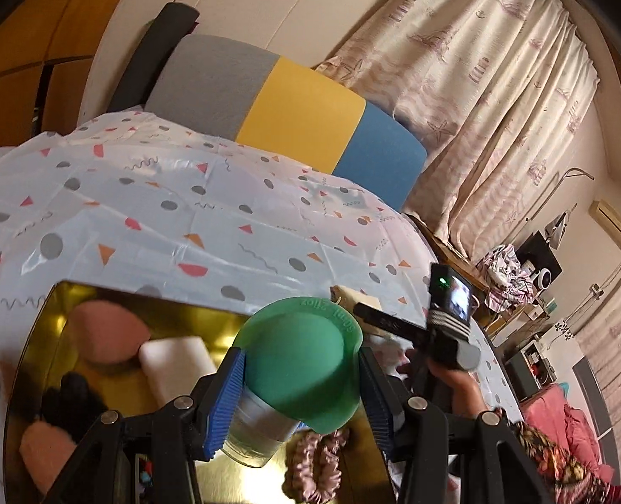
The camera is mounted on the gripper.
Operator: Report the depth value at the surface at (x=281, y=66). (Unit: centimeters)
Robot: Maybe 76 centimeters.
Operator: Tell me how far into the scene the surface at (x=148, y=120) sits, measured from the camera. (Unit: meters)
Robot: 0.56 meters or so.
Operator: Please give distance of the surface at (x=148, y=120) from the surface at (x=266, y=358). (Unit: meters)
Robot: Just about 0.76 meters.
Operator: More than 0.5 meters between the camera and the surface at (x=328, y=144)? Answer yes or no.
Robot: yes
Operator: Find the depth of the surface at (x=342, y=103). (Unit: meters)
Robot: It's about 0.87 meters away.
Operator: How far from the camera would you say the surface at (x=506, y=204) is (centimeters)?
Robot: That's 127 centimeters.
